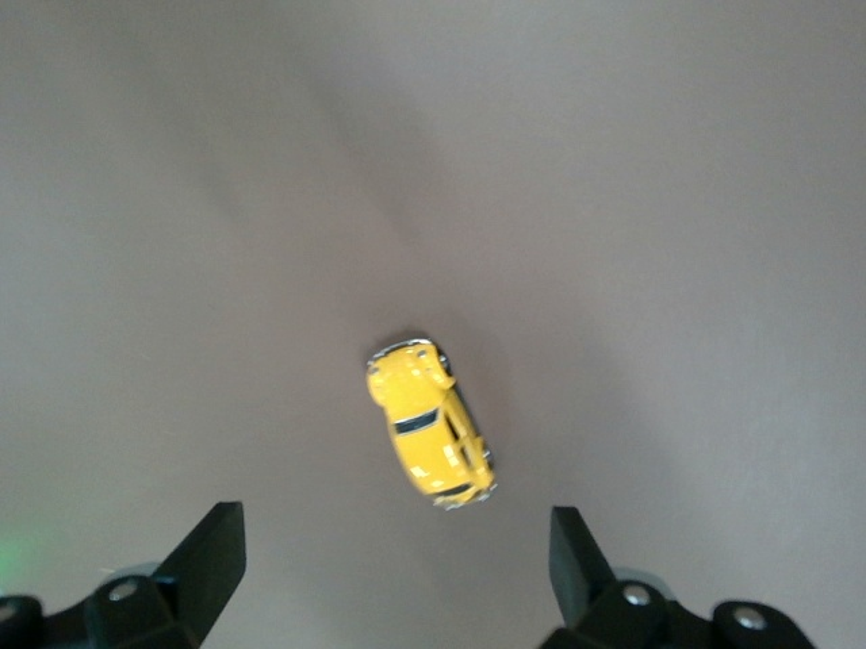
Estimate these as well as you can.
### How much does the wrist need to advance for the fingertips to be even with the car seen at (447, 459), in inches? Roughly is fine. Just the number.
5

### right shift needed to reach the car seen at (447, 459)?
yes

